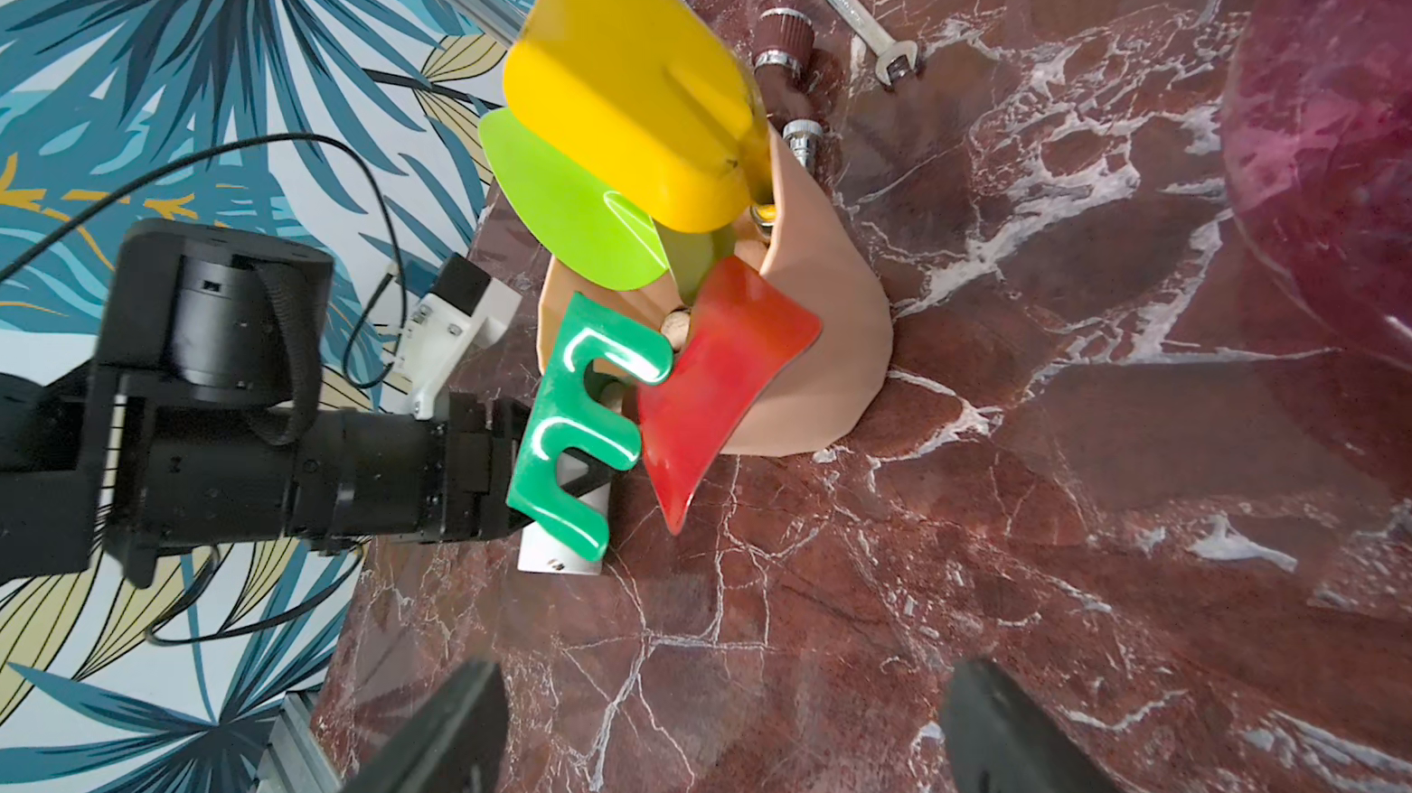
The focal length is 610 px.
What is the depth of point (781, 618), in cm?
29.4
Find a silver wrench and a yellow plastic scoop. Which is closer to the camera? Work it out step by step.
Silver wrench: pixel (897, 51), depth ≈ 34.9 cm
Yellow plastic scoop: pixel (625, 82), depth ≈ 17.2 cm
Depths: 17.2 < 34.9
Answer: yellow plastic scoop
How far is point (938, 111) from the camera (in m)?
0.33
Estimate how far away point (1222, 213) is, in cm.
22.8
